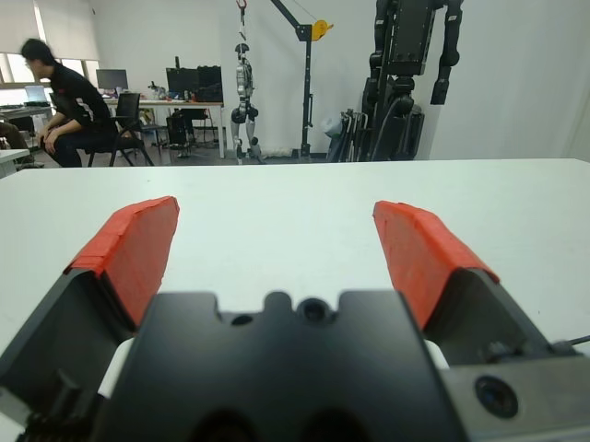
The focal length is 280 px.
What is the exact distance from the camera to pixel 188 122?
3934 millimetres

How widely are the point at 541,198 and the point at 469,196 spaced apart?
5.71 inches

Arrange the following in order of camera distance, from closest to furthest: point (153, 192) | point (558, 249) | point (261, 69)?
point (558, 249) → point (153, 192) → point (261, 69)

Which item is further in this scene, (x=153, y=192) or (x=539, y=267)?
(x=153, y=192)

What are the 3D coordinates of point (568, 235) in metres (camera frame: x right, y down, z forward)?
(0.419, 0.005, 0.388)

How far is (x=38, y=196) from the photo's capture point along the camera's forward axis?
1.621 ft

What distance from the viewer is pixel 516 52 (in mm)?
1846

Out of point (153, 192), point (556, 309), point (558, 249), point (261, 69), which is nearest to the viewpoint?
point (556, 309)

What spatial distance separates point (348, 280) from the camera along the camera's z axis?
290 mm

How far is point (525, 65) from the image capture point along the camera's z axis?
72.63 inches

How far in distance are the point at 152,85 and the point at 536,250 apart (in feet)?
15.91

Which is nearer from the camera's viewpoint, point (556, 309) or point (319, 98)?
point (556, 309)

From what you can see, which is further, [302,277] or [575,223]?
[575,223]

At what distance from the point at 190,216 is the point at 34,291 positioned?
20.7 centimetres

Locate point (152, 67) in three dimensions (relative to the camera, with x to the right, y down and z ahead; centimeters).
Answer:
(-182.4, -240.1, 403.6)

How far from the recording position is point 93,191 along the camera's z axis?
0.52 metres

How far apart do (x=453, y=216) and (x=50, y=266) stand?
1.791 feet

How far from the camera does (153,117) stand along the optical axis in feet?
12.80

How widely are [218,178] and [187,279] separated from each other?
378 mm

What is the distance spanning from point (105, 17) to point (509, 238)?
5357 millimetres

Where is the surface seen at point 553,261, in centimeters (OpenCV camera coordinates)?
(33.1, 3.6, 32.5)

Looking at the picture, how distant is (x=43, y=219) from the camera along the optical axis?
408mm

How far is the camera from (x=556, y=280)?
0.29 m
